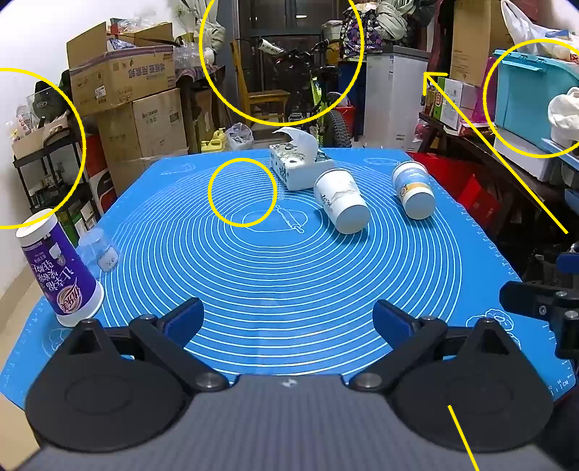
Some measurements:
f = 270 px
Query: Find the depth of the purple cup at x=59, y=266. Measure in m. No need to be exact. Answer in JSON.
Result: {"estimate_m": 0.20}
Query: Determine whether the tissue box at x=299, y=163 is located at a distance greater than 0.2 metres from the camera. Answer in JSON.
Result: {"estimate": true}
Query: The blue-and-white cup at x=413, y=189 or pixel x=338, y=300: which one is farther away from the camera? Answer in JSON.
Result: {"estimate": "blue-and-white cup at x=413, y=189"}
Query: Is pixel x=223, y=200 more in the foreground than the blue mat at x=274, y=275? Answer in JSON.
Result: {"estimate": false}
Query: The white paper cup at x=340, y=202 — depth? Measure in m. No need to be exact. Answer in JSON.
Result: {"estimate_m": 0.34}
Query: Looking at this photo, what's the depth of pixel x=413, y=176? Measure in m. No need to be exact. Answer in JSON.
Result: {"estimate_m": 0.38}
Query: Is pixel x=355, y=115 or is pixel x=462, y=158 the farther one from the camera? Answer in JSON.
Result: {"estimate": "pixel x=355, y=115"}
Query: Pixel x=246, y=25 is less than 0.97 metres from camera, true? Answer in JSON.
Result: {"estimate": false}
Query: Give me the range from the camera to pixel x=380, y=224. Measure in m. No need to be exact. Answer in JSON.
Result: {"estimate_m": 0.38}
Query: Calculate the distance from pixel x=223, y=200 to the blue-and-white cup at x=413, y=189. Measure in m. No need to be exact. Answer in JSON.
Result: {"estimate_m": 0.30}
